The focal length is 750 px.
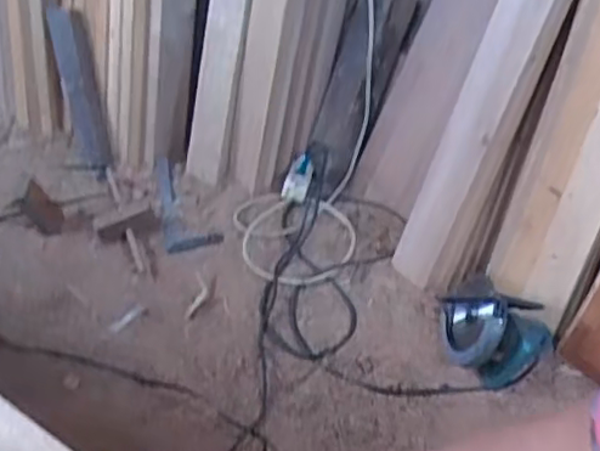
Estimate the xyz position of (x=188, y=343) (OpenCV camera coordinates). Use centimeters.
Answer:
(-21.7, 23.9, 155.3)

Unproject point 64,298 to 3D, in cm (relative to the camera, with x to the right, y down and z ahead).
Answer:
(-47.5, 15.6, 165.2)

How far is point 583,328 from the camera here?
1.439 metres

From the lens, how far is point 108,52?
1.699 m

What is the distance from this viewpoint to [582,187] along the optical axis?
1438mm

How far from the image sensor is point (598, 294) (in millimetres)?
1394

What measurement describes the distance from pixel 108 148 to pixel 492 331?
98.4 centimetres

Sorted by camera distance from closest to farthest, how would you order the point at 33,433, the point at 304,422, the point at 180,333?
1. the point at 33,433
2. the point at 304,422
3. the point at 180,333

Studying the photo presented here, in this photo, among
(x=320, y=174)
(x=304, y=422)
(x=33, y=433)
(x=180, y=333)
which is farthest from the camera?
(x=320, y=174)

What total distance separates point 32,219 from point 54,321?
26.1cm

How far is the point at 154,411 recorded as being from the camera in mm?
1480

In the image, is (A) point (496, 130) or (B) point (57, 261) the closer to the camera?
(A) point (496, 130)

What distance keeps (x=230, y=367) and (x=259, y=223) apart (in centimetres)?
35.7

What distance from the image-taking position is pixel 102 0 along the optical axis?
1.639 metres

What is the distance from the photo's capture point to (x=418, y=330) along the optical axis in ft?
5.083

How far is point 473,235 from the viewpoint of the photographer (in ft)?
5.276

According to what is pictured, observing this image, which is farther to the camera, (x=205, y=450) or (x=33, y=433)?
(x=205, y=450)

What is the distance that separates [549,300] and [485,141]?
351 mm

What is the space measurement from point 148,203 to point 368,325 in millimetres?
583

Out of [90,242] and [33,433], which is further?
[90,242]

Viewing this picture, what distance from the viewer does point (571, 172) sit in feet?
4.748

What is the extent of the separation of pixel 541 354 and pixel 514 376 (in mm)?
83

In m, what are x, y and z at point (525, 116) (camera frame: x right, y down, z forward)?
(0.458, -0.223, 1.509)
